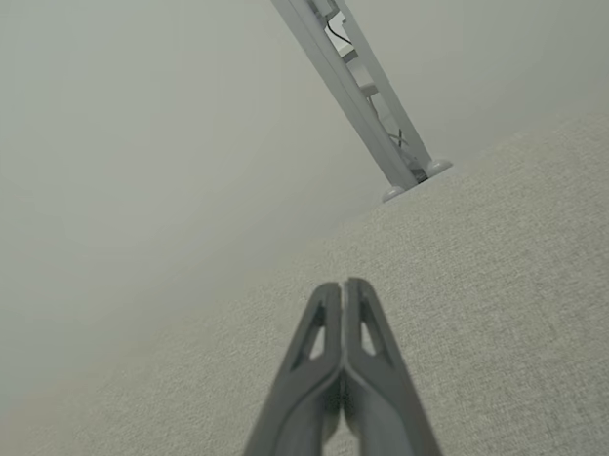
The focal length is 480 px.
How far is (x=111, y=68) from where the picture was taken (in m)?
0.66

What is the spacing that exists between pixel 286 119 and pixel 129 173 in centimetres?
24.7

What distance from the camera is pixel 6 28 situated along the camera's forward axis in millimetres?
643

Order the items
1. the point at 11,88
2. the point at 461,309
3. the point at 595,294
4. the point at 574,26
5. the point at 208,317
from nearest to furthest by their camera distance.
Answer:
the point at 595,294
the point at 461,309
the point at 208,317
the point at 574,26
the point at 11,88

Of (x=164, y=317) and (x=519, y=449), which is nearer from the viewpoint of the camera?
(x=519, y=449)

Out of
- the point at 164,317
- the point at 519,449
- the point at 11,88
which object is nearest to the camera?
the point at 519,449

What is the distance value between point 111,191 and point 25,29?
0.762 ft

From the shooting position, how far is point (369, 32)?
0.62 metres

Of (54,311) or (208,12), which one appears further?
(54,311)

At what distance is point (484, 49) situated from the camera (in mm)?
610

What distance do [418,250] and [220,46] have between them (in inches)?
17.49

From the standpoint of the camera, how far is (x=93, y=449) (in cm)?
36.3

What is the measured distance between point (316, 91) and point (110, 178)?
1.087 feet

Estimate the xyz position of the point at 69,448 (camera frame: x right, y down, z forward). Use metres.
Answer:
(-0.190, 0.179, 0.390)

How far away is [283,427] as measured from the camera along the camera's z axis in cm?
6.8

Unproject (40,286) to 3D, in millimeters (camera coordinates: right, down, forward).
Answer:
(-446, 101, 836)

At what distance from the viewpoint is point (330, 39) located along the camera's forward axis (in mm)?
627

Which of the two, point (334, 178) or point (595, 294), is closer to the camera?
point (595, 294)

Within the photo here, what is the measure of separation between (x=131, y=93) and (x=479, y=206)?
0.53 meters

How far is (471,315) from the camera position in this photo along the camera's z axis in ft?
0.77

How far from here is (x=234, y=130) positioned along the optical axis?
685 millimetres

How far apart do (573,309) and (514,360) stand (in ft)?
0.11

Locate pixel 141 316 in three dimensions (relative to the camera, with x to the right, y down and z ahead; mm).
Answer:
(-285, 155, 853)
